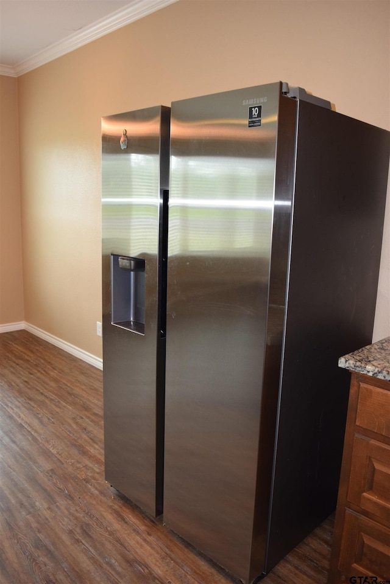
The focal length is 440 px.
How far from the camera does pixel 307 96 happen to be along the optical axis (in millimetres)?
1439

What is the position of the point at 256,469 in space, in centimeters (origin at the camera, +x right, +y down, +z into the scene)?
(21, 60, 151)

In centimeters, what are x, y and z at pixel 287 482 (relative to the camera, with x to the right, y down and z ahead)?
(35, 71, 167)

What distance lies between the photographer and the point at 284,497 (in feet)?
5.45

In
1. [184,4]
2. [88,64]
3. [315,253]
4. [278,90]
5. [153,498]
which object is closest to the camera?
[278,90]

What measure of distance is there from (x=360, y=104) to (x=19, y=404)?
276 centimetres

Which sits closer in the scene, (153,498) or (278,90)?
(278,90)

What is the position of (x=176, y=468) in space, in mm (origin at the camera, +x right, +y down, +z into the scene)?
(-75, 711, 1792)

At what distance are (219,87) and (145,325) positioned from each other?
152cm

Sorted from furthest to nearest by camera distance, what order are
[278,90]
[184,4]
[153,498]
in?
1. [184,4]
2. [153,498]
3. [278,90]

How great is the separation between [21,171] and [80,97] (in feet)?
4.56

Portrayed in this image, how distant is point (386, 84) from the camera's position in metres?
1.83

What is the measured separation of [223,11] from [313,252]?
5.50 feet

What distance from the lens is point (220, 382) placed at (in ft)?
5.16

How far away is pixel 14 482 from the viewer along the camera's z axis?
2.21 m

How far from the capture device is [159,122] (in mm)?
1654

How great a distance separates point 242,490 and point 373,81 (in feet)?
5.61

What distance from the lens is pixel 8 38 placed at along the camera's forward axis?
3.64 m

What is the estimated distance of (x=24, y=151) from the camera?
458cm

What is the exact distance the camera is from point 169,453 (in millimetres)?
1810

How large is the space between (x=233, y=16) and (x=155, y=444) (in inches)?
87.2

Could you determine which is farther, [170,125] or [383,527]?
[170,125]

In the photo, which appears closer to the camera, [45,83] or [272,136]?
[272,136]
